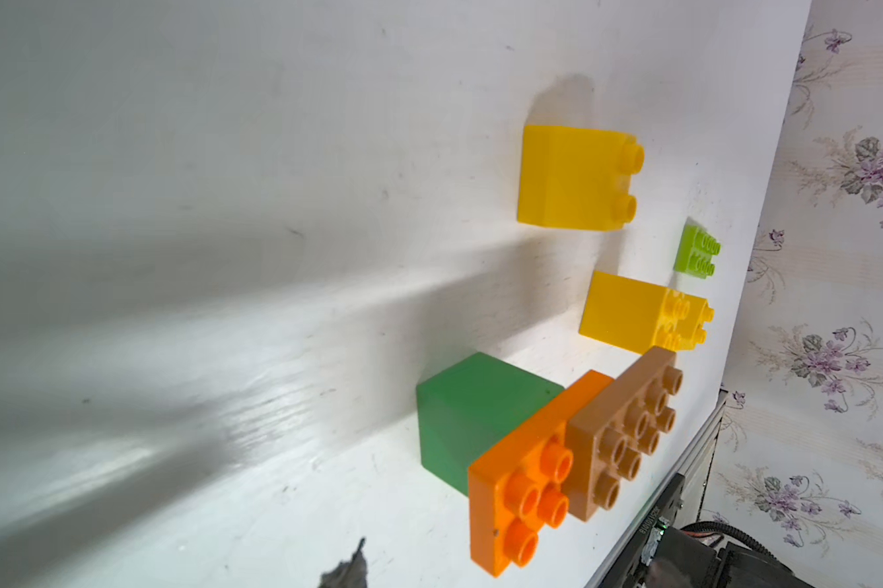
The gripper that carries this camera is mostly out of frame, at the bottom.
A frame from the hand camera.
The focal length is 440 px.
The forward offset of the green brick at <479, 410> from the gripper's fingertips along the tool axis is 5 centimeters.
